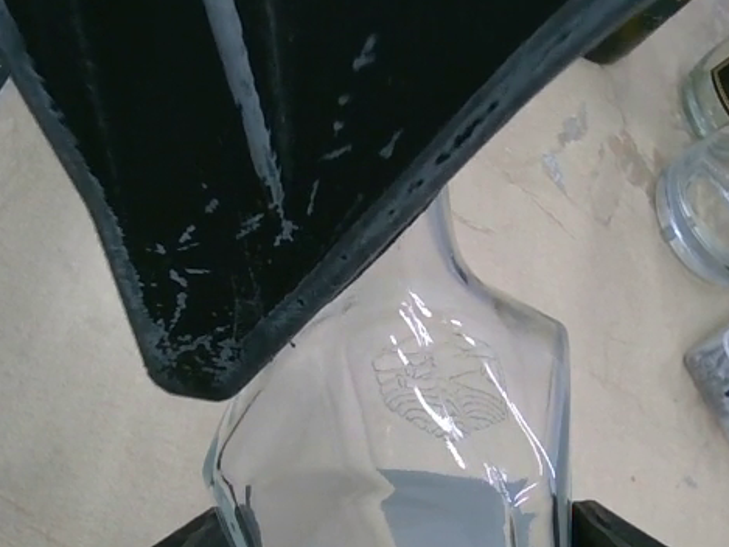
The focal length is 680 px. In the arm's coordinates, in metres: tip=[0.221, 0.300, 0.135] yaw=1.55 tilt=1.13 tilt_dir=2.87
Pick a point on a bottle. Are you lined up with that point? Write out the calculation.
Bottle: pixel (386, 460)
Going straight down, the gripper lands at: (408, 514)
Gap right in the picture ≈ -0.022 m
Gap up in the picture ≈ 0.005 m
Picture right, in the arm's axes = (cos(yaw), sin(yaw)) = (cos(1.55), sin(1.55)) = (0.021, 1.000)
Picture up, in the arm's axes = (-sin(yaw), cos(yaw)) = (-1.000, 0.021)
Move = gap right × picture right + gap up × picture up = -0.022 × (0.021, 1.000) + 0.005 × (-1.000, 0.021) = (-0.005, -0.022) m
Goal = tip + move = (0.221, 0.300) + (-0.005, -0.022) = (0.216, 0.278) m
Length of the move = √((-0.005)² + (-0.022)²) = 0.023 m
Lined up (within 0.02 m)? 0.023 ≥ 0.02, so no
